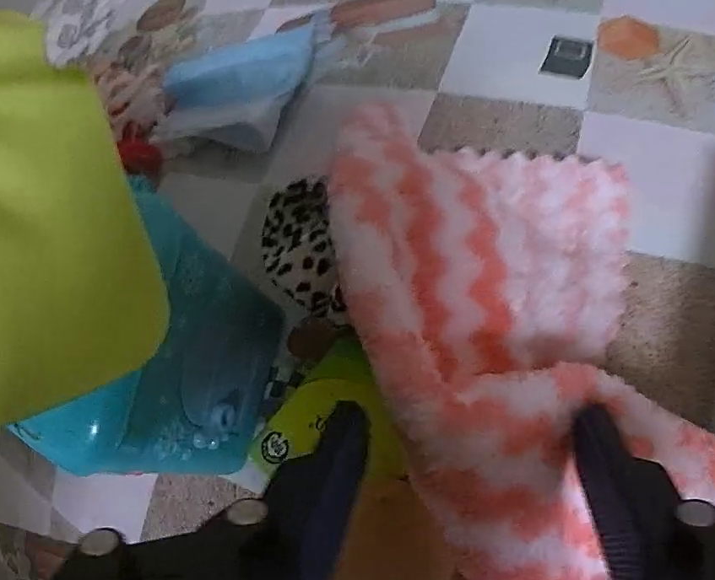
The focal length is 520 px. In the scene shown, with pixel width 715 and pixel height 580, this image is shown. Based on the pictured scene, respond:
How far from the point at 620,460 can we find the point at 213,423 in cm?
12.3

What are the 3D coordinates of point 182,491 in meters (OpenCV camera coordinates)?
(-0.076, 0.082, 0.196)

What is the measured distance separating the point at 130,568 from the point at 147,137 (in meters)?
0.240

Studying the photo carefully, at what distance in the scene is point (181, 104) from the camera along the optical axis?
0.846ft

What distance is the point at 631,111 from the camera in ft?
0.602

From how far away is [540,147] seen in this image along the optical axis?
0.193m

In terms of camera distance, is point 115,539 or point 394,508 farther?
point 394,508

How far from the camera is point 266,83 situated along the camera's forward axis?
233 mm

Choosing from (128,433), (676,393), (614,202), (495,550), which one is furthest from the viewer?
(614,202)

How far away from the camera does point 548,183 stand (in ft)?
0.580

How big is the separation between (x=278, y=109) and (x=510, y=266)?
14.0 centimetres

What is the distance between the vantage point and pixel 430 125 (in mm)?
214

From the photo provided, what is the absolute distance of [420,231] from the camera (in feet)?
0.440

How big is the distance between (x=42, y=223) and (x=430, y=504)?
97mm

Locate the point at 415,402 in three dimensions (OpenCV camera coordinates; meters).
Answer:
(0.011, 0.023, 0.103)

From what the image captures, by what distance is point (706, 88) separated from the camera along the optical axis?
0.571 feet

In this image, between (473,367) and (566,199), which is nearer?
(473,367)

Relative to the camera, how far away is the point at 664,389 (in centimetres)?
14.6

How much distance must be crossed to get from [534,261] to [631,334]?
0.148 ft

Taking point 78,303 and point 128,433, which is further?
point 128,433

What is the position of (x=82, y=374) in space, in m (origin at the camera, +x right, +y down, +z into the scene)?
(-0.054, 0.016, 0.090)

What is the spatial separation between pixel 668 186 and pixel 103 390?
19.9 centimetres

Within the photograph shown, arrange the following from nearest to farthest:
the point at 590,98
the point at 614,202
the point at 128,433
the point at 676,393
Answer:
the point at 128,433 < the point at 676,393 < the point at 614,202 < the point at 590,98
